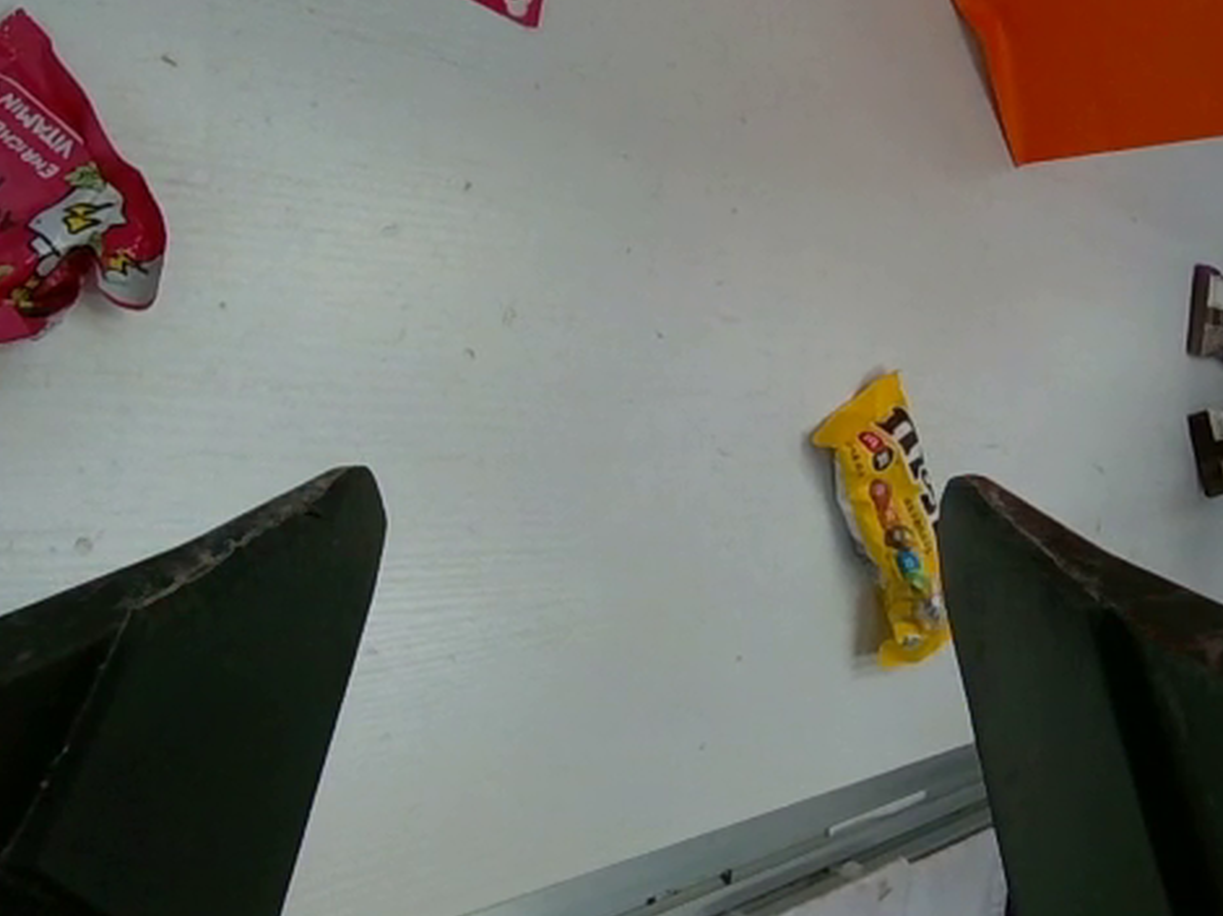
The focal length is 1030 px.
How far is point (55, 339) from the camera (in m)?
0.260
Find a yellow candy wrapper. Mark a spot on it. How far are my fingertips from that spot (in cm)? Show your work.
Where the fingertips would meet: at (654, 494), depth: about 14.9 cm
Yellow candy wrapper: at (888, 513), depth: about 45.1 cm
Forward = object depth - fingertip depth = 45.1 - 14.9 = 30.2 cm
Right of the fingertips: about 9.3 cm
Down from the fingertips: about 4.2 cm
Total distance = sqrt(forward^2 + right^2 + down^2) = sqrt(30.2^2 + 9.3^2 + 4.2^2) = 31.9 cm
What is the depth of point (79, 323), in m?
0.264
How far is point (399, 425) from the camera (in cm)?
32.3
